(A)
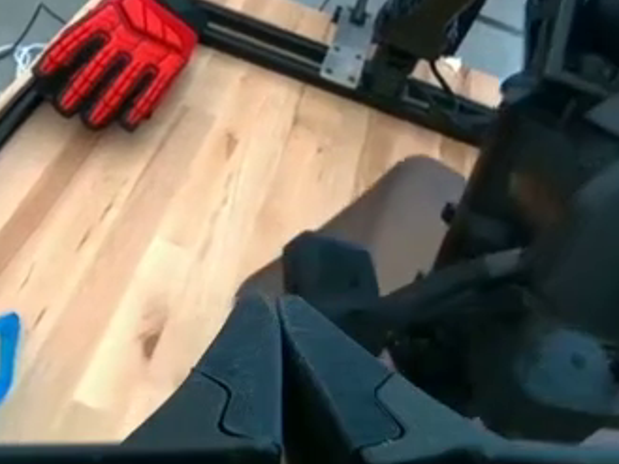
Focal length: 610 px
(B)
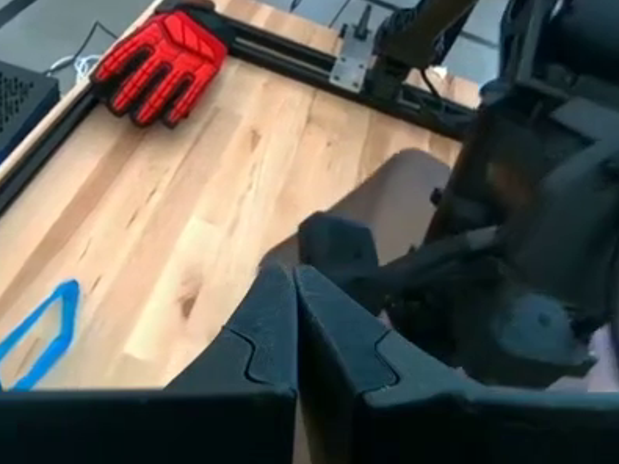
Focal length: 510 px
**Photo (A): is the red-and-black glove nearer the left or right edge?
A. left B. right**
A

